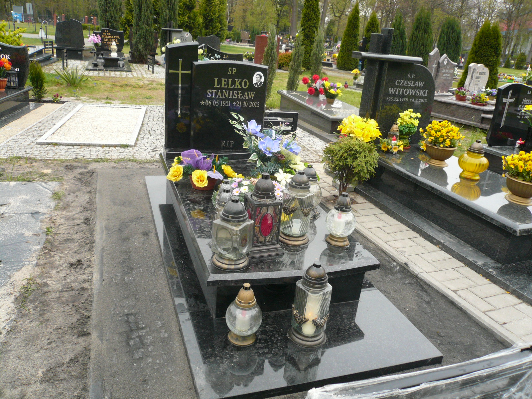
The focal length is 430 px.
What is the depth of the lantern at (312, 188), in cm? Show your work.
Opposite edges: (307, 165), (319, 203)
Real size ≈ 22.4 cm
Size in the image = √((319 - 307)² + (203 - 165)²) = 40 px
Depth = focal length · real size / size in the image = 430 · 22.4 / 40 = 240.8 cm
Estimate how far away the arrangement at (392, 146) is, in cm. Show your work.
Opposite edges: (379, 143), (403, 147)
Real size ≈ 21.9 cm
Size in the image = √((403 - 379)² + (147 - 143)²) = 24 px
Depth = focal length · real size / size in the image = 430 · 21.9 / 24 = 392.4 cm
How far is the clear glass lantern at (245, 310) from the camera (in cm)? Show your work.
Opposite edges: (244, 283), (251, 344)
Real size ≈ 24.7 cm
Size in the image = √((251 - 244)² + (344 - 283)²) = 61 px
Depth = focal length · real size / size in the image = 430 · 24.7 / 61 = 174.1 cm
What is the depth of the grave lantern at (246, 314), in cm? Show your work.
Opposite edges: (244, 283), (252, 344)
Real size ≈ 24.7 cm
Size in the image = √((252 - 244)² + (344 - 283)²) = 62 px
Depth = focal length · real size / size in the image = 430 · 24.7 / 62 = 171.3 cm
